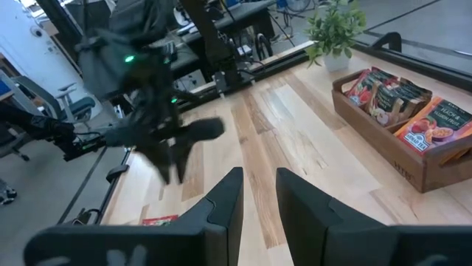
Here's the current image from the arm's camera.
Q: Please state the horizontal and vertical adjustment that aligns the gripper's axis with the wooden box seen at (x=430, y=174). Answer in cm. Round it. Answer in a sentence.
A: To center the wooden box seen at (x=430, y=174) on the tool axis, the gripper moves 22 centimeters to the right and 9 centimeters down.
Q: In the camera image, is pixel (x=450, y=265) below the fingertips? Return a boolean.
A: True.
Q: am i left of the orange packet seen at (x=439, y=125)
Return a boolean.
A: true
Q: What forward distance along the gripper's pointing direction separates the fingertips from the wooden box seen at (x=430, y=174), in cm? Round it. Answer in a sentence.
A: The approach depth from the fingertips to the wooden box seen at (x=430, y=174) is about 15 centimeters.
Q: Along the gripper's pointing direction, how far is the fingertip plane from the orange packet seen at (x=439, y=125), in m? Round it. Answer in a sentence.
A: The axial distance from the jaws to the orange packet seen at (x=439, y=125) is 0.18 meters.
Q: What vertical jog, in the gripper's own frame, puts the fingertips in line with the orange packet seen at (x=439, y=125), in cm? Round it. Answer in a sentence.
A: In gripper coordinates, the vertical correction needed to align with the orange packet seen at (x=439, y=125) is 4 centimeters down.
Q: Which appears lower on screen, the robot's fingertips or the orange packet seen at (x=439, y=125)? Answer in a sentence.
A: In the image, the robot's fingertips appear lower than the orange packet seen at (x=439, y=125).
